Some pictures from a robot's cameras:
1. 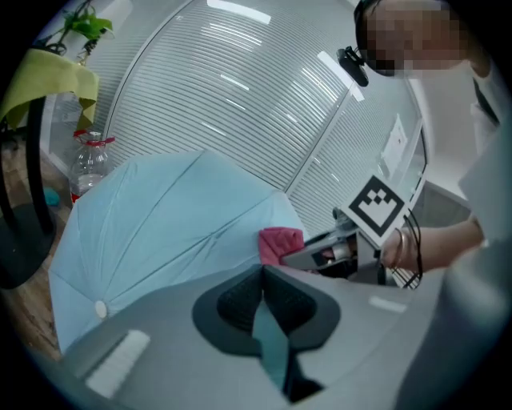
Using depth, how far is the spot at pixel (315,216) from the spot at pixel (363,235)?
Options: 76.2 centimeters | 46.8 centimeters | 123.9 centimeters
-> 76.2 centimeters
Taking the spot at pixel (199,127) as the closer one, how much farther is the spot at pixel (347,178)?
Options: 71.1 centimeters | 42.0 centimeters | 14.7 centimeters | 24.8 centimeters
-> 24.8 centimeters
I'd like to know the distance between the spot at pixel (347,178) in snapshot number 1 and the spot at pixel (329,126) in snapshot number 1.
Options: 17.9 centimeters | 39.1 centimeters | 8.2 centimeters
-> 39.1 centimeters
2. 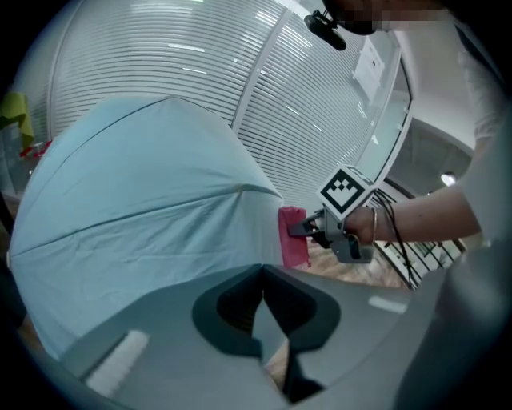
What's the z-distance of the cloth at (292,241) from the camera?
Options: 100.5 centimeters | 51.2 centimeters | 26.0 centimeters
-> 26.0 centimeters
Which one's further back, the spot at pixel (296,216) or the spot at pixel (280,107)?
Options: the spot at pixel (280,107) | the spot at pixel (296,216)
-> the spot at pixel (280,107)
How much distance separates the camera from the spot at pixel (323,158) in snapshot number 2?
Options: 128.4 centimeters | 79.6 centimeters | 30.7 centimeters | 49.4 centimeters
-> 79.6 centimeters
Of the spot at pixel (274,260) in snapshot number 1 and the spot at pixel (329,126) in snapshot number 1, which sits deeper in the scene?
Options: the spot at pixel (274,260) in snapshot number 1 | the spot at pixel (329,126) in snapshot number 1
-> the spot at pixel (329,126) in snapshot number 1
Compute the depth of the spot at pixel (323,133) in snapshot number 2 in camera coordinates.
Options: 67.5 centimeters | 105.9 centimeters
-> 67.5 centimeters
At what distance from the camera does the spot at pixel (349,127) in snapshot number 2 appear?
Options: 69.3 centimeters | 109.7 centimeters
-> 69.3 centimeters
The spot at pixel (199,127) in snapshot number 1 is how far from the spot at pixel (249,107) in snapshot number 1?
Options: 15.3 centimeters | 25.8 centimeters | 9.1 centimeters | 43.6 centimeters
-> 25.8 centimeters
